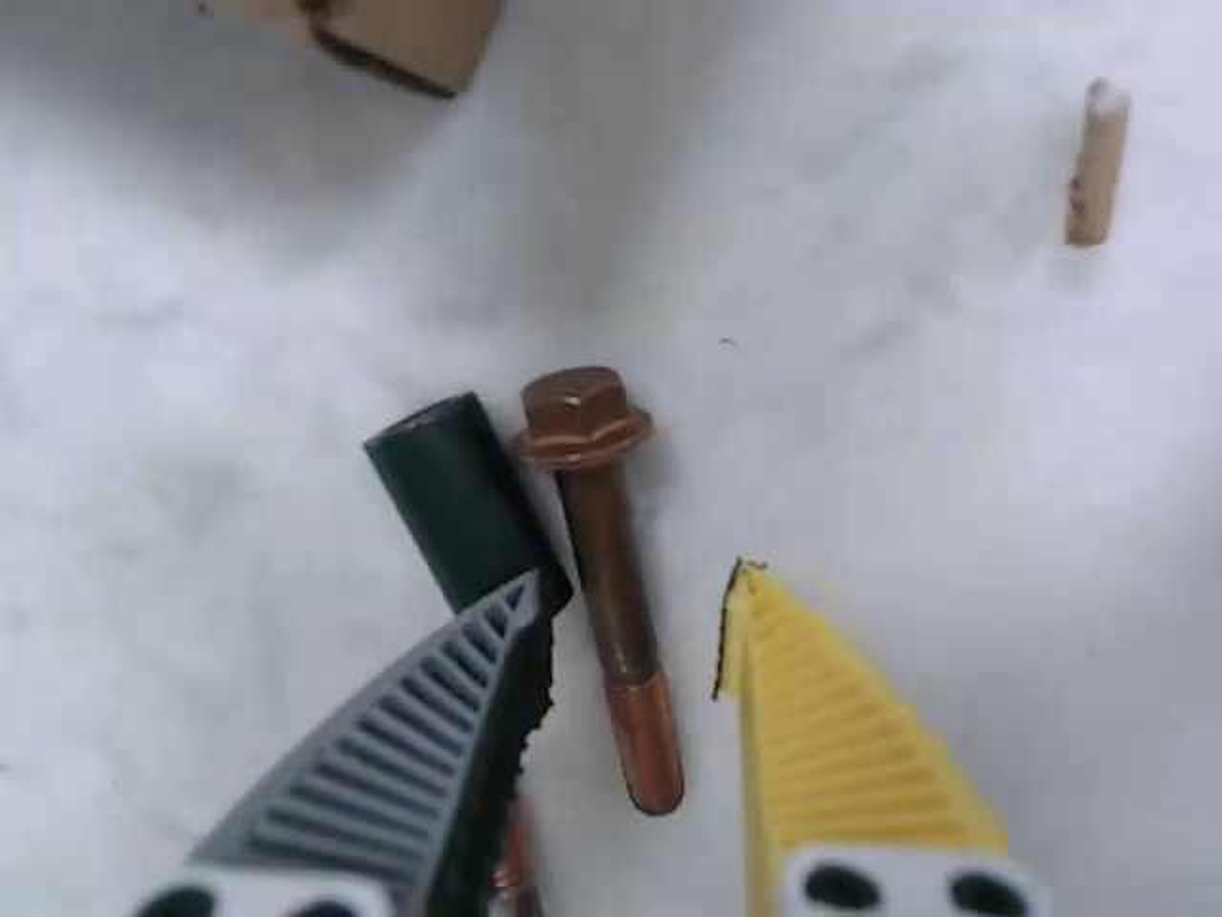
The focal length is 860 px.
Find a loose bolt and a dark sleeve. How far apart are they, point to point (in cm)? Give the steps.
Loose bolt: pixel (608, 575), depth ≈ 13.3 cm
Dark sleeve: pixel (461, 501), depth ≈ 12.6 cm
Offset in the image plane ≈ 2.5 cm
Depth offset = 13.3 − 12.6 = 0.7 cm
Straight-line distance = √(offset in the image plane² + depth offset²) = √(2.5² + 0.7²) = 2.6 cm
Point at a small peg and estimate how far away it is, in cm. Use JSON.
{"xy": [1093, 161], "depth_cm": 11.6}
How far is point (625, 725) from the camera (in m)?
0.14
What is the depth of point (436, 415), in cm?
12.6
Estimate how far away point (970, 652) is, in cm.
13.8
